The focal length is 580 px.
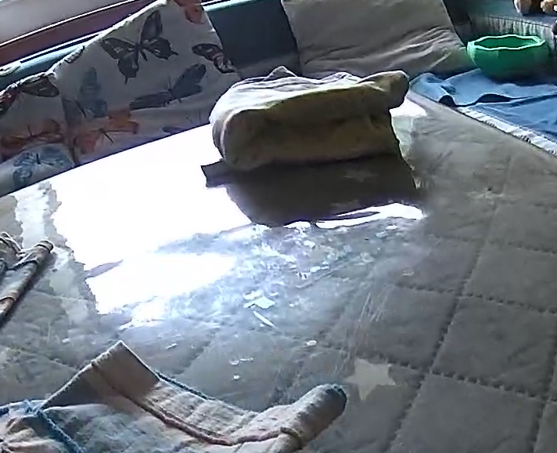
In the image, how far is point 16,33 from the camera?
2.340 meters

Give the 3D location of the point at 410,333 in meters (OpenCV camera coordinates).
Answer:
(0.059, 0.046, 0.251)

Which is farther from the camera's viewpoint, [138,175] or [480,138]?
[138,175]

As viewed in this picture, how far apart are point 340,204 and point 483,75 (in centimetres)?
154.2

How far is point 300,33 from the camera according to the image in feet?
6.396

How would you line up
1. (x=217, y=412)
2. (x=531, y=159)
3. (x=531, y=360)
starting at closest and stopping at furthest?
(x=217, y=412) → (x=531, y=360) → (x=531, y=159)

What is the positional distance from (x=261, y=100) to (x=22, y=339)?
255mm

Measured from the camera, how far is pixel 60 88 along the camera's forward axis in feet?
5.780

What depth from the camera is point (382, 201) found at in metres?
0.373

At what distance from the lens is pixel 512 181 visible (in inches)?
14.64

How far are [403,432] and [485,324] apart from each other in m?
0.073

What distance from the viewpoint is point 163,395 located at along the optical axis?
0.676 feet

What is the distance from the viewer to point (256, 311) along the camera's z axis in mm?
287

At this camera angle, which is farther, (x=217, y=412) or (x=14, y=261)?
(x=14, y=261)

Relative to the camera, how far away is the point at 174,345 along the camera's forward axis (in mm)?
275

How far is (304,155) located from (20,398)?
273mm

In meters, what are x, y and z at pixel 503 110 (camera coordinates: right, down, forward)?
(0.581, -0.319, 1.425)

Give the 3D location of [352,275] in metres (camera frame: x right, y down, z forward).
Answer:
(0.038, 0.025, 0.300)

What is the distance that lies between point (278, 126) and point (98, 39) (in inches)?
61.00

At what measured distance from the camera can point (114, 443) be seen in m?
0.185

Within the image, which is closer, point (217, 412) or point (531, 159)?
point (217, 412)

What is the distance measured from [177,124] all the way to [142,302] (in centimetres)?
153.9

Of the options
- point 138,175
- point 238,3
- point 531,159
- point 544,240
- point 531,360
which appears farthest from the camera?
point 238,3
